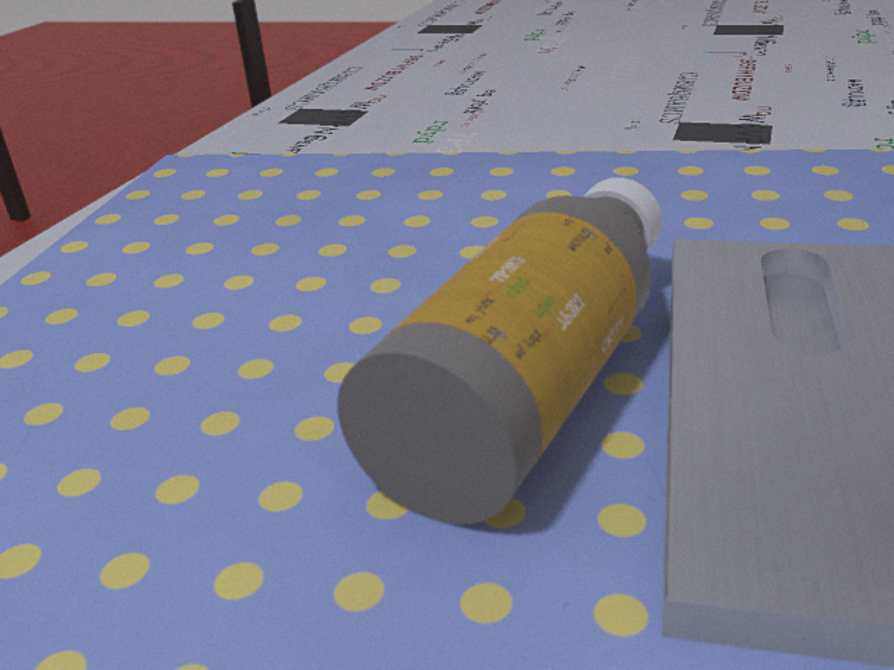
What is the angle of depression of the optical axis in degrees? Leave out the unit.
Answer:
31
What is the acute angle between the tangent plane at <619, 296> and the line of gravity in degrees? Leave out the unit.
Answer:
18
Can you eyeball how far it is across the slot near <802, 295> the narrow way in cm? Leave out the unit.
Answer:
2
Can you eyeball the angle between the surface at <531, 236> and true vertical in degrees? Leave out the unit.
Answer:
87
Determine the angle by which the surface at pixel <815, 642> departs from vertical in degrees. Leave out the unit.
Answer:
0
